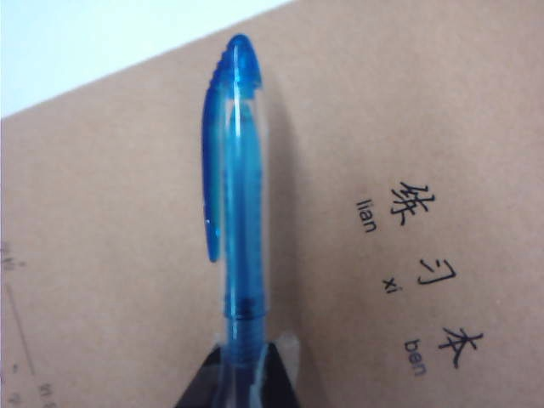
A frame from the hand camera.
- What's the depth of pixel (493, 110) in this frame? Answer in a sentence.
- I'd estimate 119 mm.
- At what distance from the camera does pixel (431, 227) appear? Tell me briefly.
- About 119 mm from the camera.
- The notebook at (408, 110) vs the pen at (238, 196): is the first one farther from the camera?
- yes
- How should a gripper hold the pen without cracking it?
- Gently, around the middle of the barrel.
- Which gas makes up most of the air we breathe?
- Nitrogen
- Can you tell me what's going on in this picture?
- A translucent blue pen is held over a brown exercise book cover printed with Chinese characters and pinyin.
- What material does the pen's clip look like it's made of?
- Translucent plastic
